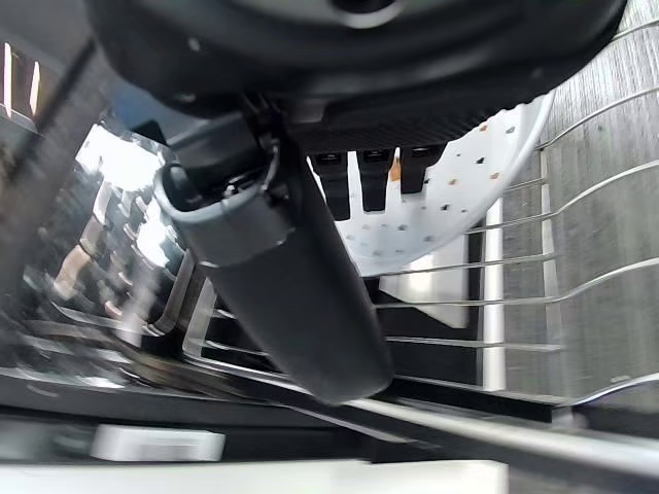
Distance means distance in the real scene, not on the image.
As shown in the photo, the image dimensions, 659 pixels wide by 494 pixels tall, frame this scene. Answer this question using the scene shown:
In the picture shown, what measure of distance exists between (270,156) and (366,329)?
0.171ft

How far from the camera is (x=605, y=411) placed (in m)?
0.104

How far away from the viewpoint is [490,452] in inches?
4.13

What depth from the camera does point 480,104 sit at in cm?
6.1

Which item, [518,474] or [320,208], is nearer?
[320,208]

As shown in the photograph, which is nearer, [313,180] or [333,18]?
[333,18]

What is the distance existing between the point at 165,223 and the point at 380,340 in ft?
0.667

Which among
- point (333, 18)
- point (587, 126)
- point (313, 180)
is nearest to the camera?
point (333, 18)

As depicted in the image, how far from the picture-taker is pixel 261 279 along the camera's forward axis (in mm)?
65

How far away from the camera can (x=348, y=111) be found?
0.061 meters

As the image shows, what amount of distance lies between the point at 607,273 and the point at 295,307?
0.792ft

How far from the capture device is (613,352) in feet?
0.637

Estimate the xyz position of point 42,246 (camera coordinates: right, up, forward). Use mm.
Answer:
(-170, 6, 184)

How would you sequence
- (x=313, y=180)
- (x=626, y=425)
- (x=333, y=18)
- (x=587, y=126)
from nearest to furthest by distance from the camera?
(x=333, y=18), (x=313, y=180), (x=626, y=425), (x=587, y=126)

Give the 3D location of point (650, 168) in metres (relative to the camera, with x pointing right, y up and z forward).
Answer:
(0.220, 0.060, 0.207)

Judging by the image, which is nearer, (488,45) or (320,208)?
(488,45)

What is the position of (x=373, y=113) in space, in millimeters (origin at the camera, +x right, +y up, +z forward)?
(9, 29, 62)

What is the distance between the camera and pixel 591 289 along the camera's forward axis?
0.214 metres

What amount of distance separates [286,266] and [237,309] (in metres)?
0.018

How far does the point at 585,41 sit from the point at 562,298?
9.00 inches

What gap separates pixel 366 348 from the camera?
8.8 centimetres

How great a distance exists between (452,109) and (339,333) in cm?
5.8

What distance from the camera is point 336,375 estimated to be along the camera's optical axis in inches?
3.52
